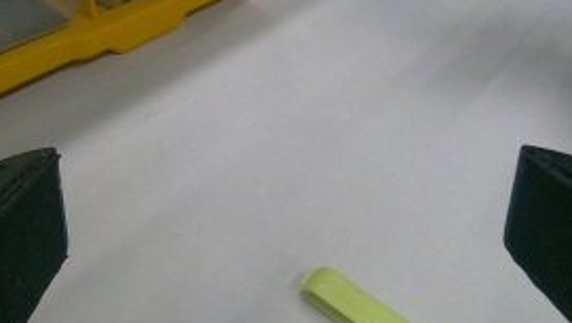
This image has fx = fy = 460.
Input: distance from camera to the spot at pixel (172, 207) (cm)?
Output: About 20.6 cm.
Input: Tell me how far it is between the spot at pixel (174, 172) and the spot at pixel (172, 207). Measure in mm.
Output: About 22 mm.
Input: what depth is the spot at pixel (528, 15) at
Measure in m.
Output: About 0.384 m.
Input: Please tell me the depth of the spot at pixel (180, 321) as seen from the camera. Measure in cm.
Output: About 17.2 cm.
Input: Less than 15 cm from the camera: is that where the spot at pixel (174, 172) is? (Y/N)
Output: N.
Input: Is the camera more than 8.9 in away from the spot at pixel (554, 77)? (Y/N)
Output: Y.
